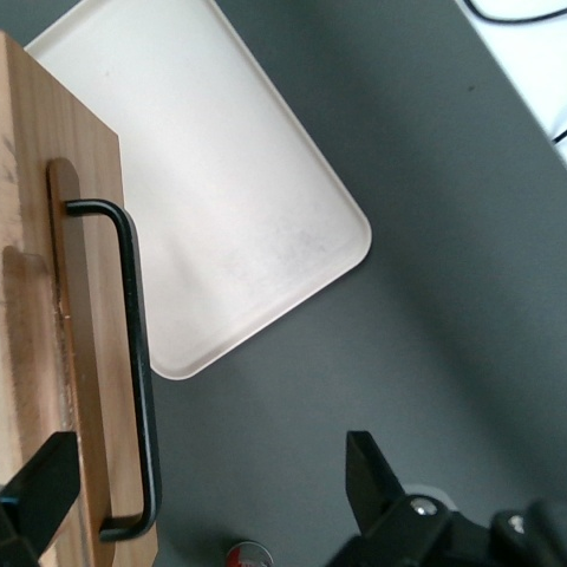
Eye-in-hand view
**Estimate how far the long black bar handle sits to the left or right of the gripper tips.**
Left by 4.1 cm

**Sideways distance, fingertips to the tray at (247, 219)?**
Right by 2.0 cm

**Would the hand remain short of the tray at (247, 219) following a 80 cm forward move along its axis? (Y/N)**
N

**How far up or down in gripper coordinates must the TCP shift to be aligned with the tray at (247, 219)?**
Up by 7.9 cm

